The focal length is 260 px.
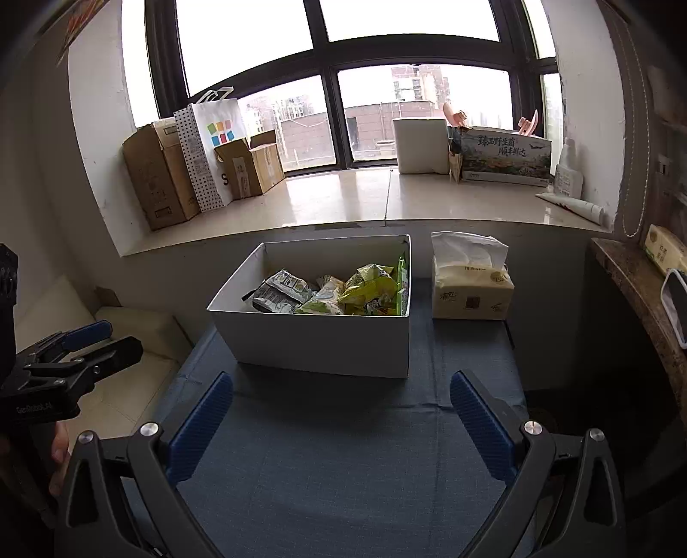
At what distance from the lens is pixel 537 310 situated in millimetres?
507

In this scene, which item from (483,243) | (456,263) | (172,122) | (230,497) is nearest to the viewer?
(230,497)

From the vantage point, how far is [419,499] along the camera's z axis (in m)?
0.218

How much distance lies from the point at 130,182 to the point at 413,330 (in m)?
1.079

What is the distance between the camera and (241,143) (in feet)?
2.298

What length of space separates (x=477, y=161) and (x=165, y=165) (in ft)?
3.168

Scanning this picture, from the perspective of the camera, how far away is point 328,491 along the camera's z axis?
245 mm

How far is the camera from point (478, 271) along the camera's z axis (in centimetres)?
38.4

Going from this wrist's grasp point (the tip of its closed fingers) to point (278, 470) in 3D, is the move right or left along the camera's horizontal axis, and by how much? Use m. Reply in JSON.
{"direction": "left", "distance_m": 0.077}

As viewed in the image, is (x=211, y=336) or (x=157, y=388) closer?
(x=211, y=336)

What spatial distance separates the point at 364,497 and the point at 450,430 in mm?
132

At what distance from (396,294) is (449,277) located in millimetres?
99

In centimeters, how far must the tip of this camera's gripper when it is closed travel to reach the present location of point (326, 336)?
19.9

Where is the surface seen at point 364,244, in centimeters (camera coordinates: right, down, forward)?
(4.5, -9.4, 46.1)

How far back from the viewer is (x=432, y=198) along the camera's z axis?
54.2 cm

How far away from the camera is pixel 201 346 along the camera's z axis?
473mm

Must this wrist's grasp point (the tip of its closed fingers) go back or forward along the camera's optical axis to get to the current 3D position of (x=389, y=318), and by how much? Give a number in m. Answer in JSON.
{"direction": "forward", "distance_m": 0.157}

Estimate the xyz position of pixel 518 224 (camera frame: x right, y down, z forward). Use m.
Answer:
(0.348, -0.140, 0.410)

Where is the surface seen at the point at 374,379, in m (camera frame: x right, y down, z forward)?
(0.051, 0.118, 0.362)

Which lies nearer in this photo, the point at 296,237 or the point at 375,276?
the point at 375,276

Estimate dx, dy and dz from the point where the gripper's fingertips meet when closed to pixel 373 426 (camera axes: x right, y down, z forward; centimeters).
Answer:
(4.3, 12.8, 17.6)

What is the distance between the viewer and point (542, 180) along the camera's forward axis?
566 mm

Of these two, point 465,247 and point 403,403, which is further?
point 465,247

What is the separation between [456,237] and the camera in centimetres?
38.5

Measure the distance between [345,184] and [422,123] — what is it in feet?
1.003

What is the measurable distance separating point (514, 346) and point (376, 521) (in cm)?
59.0

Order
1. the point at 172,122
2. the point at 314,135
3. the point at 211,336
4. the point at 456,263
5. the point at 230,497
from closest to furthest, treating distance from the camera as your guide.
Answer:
1. the point at 230,497
2. the point at 456,263
3. the point at 211,336
4. the point at 172,122
5. the point at 314,135
